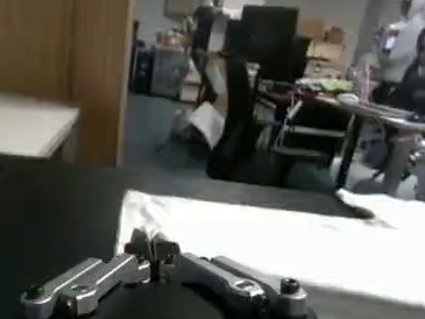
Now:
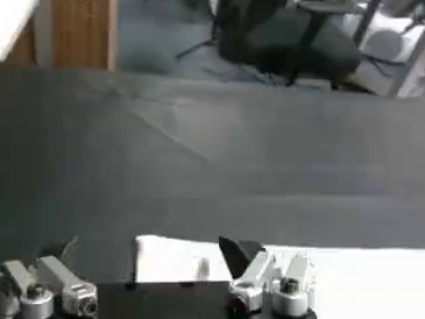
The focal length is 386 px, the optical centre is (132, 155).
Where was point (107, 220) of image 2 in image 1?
[99, 224]
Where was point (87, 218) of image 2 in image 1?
[89, 223]
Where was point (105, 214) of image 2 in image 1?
[98, 222]
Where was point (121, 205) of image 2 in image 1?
[108, 220]
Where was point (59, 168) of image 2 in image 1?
[76, 204]
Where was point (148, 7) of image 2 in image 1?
[157, 155]
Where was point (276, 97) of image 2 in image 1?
[212, 184]
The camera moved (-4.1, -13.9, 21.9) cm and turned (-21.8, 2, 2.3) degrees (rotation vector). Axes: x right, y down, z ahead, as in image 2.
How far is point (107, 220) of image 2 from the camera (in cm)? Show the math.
Same point in image 1: (99, 224)
Lens distortion: small
Without the rotation = (99, 224) rotated by (21.8, -2, -2.3) degrees = (85, 77)
Disparity in y = 77 - 220 = -143 px
Pixels from centre = 77 - 155 = -78 px
Depth = (focal length * move down - pixels from centre * move ahead) / disparity = (386 * (-13.9) - (-78) * 21.9) / (-143) = (-5365.4 - (-1708.2)) / (-143) = -3657.2 / (-143) = 25.6 cm
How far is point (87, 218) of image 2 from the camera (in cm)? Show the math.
Same point in image 1: (89, 223)
Lens distortion: small
Without the rotation = (89, 223) rotated by (21.8, -2, -2.3) degrees = (75, 76)
Disparity in y = 76 - 218 = -142 px
Pixels from centre = 76 - 155 = -79 px
Depth = (focal length * move down - pixels from centre * move ahead) / disparity = (386 * (-13.9) - (-79) * 21.9) / (-142) = (-5365.4 - (-1730.1)) / (-142) = -3635.3 / (-142) = 25.6 cm
